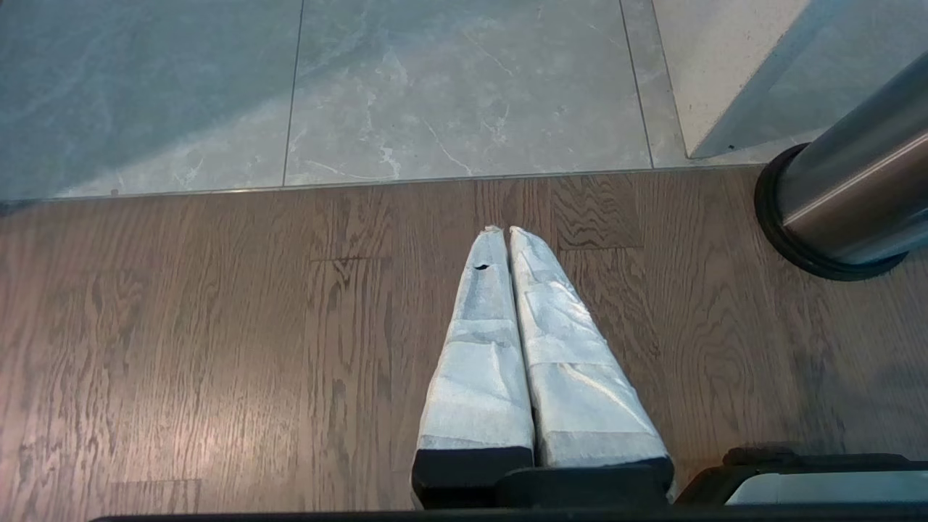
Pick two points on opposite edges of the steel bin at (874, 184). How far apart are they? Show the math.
Actual size ≈ 18.7 cm
Endpoints: (833, 125), (917, 246)
Size in the image = √((917 - 833)² + (246 - 125)²) = 147 px
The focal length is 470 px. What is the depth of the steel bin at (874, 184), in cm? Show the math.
Depth = focal length · actual size / size in the image = 470 · 18.7 / 147 = 59.8 cm
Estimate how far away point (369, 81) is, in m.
0.86
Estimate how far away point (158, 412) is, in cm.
68.1
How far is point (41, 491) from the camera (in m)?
0.65
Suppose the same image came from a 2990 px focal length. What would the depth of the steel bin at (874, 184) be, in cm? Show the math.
Depth = focal length · actual size / size in the image = 2990 · 18.7 / 147 = 380.4 cm
